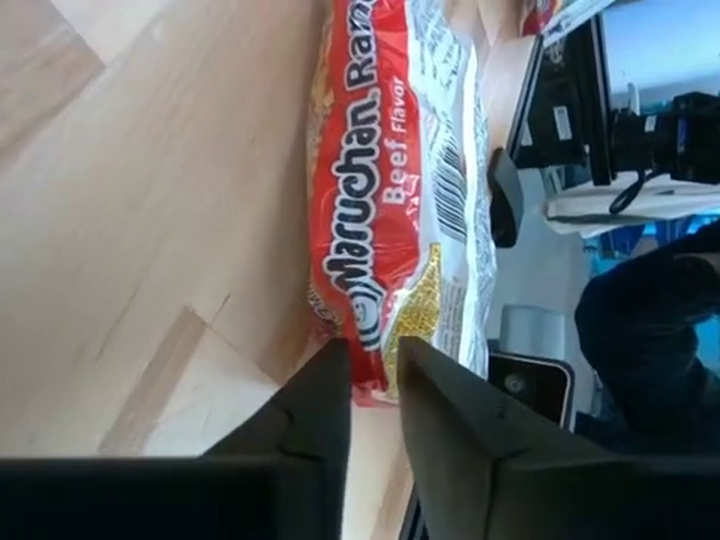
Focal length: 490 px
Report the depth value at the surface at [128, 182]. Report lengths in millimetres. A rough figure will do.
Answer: about 86 millimeters
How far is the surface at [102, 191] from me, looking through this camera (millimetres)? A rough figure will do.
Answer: about 82 millimeters
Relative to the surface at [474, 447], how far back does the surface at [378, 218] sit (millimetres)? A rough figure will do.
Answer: about 47 millimeters
